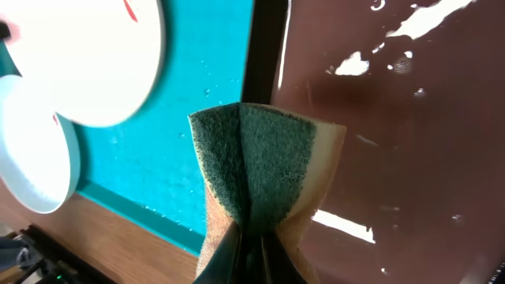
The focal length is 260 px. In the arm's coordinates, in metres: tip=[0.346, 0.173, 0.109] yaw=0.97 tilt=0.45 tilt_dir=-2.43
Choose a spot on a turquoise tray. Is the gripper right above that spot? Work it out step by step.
Turquoise tray: pixel (143, 181)
Spot straight below the gripper: (314, 145)
Error right in the picture ≈ -0.189 m
Error up in the picture ≈ -0.074 m
Picture right, in the arm's axes = (cos(yaw), sin(yaw)) = (cos(0.97), sin(0.97)) = (0.565, 0.825)
Picture up, in the arm's axes = (-sin(yaw), cos(yaw)) = (-0.825, 0.565)
Move = error right · picture right + error up · picture up = -0.189 · (0.565, 0.825) + (-0.074) · (-0.825, 0.565) = (-0.046, -0.198) m
New position = tip + move = (0.346, 0.173) + (-0.046, -0.198) = (0.300, -0.025) m
Distance to move = √((-0.046)² + (-0.198)²) = 0.203 m
Lined up (within 0.02 m)? 0.203 ≥ 0.02, so no
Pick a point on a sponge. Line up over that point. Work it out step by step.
Sponge: pixel (267, 149)
Spot straight below the gripper: (314, 145)
Error right in the picture ≈ 0.004 m
Error up in the picture ≈ 0.033 m
Picture right, in the arm's axes = (cos(yaw), sin(yaw)) = (cos(0.97), sin(0.97)) = (0.565, 0.825)
Picture up, in the arm's axes = (-sin(yaw), cos(yaw)) = (-0.825, 0.565)
Move = error right · picture right + error up · picture up = 0.004 · (0.565, 0.825) + 0.033 · (-0.825, 0.565) = (-0.025, 0.022) m
New position = tip + move = (0.346, 0.173) + (-0.025, 0.022) = (0.321, 0.195) m
Distance to move = √((-0.025)² + 0.022²) = 0.033 m
Lined up before moving (within 0.02 m)? 0.033 ≥ 0.02, so no
